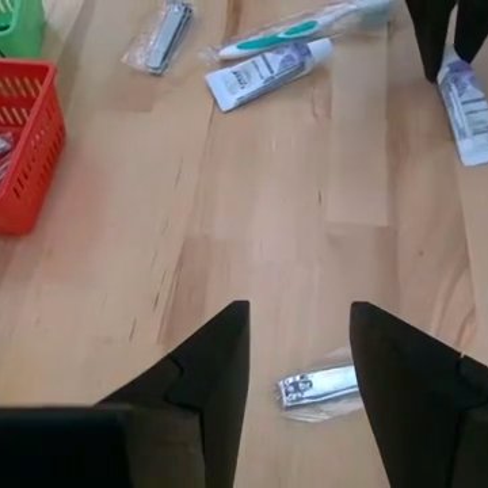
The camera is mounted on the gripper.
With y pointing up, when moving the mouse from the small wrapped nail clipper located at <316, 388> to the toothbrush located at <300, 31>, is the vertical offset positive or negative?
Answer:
positive
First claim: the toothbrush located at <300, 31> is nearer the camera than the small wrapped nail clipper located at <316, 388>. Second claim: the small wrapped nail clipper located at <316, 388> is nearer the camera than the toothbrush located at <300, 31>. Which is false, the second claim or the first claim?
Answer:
the first claim
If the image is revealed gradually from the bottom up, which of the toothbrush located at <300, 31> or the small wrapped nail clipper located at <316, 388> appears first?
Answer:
the small wrapped nail clipper
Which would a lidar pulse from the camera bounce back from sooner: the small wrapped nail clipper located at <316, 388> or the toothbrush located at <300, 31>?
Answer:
the small wrapped nail clipper
